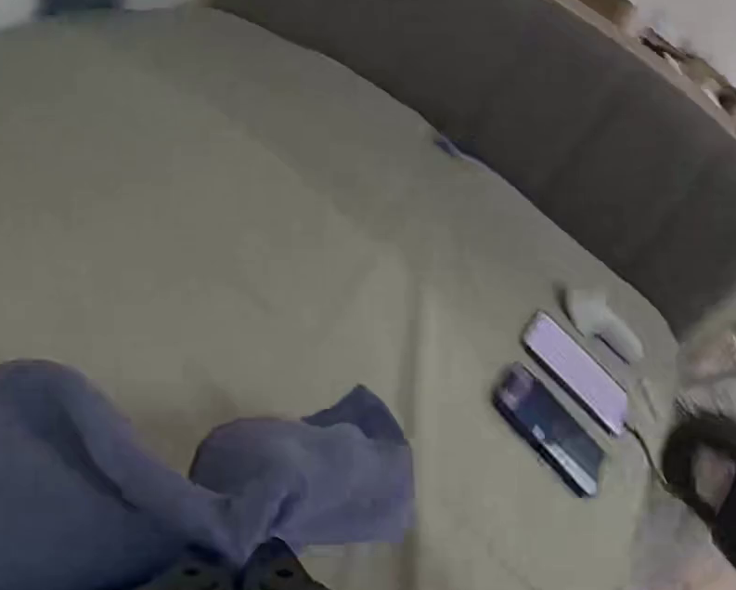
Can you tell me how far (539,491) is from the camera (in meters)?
0.482

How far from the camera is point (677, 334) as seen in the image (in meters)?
0.748

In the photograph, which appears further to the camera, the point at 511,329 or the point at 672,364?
the point at 672,364

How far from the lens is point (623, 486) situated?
0.541 m

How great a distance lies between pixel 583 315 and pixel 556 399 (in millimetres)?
164

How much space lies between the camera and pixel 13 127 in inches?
19.25

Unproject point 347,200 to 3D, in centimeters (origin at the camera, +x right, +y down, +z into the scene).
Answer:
(-2.2, -11.3, 62.5)

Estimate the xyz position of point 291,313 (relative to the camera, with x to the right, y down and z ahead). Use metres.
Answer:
(-0.069, 0.017, 0.475)

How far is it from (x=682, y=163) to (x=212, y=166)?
2.067ft

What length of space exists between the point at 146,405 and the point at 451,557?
270 mm

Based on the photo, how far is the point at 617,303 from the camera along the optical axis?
0.731 metres

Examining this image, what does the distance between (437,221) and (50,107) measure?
19.92 inches

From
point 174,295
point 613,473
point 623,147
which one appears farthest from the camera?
point 623,147

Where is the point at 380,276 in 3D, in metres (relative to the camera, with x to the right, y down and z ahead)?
(0.014, -0.020, 0.562)

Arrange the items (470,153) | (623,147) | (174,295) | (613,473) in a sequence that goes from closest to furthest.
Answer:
(174,295) < (613,473) < (623,147) < (470,153)

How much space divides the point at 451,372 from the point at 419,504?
150mm

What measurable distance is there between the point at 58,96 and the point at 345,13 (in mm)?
485

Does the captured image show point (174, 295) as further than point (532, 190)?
No

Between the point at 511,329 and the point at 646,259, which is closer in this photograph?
the point at 511,329

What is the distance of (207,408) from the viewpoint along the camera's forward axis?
37.5 cm

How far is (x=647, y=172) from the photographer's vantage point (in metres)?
0.688

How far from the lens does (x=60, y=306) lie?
1.217ft

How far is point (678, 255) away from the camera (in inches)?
27.86
